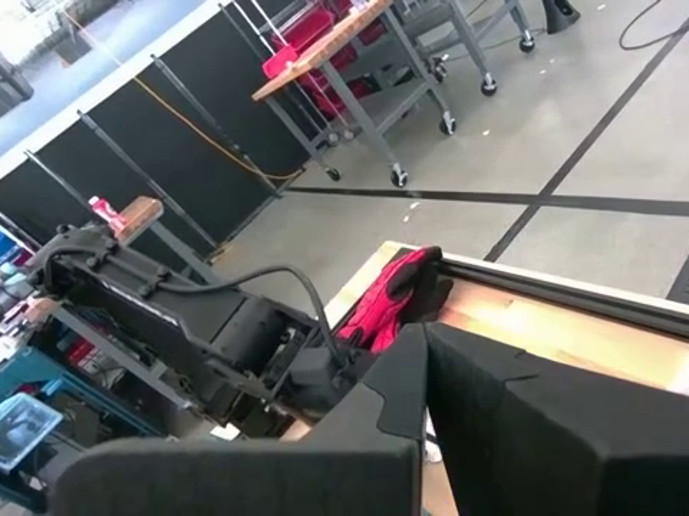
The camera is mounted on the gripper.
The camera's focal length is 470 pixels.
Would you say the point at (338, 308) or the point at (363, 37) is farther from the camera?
The point at (363, 37).

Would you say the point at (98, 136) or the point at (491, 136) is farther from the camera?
The point at (98, 136).

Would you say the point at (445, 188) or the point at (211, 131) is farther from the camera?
The point at (211, 131).

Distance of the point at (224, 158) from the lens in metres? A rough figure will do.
Around 4.9m.

